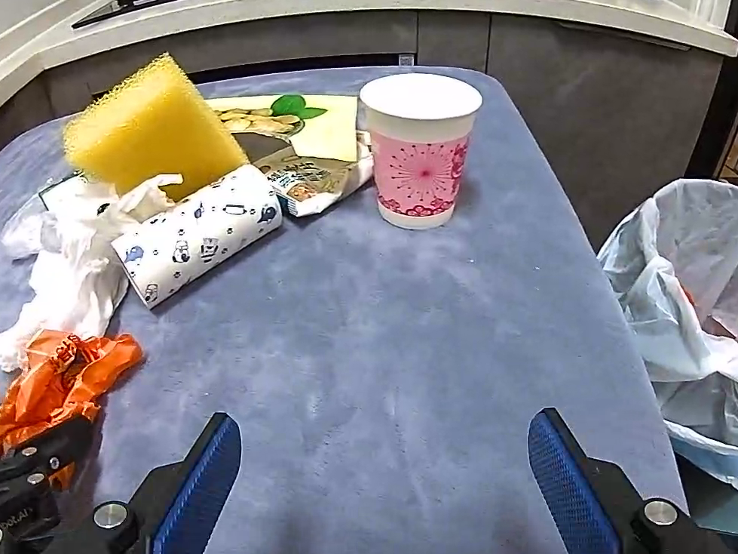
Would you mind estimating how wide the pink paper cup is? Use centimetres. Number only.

5.6

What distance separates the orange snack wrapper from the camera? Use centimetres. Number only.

20.0

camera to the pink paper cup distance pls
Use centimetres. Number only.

23.3

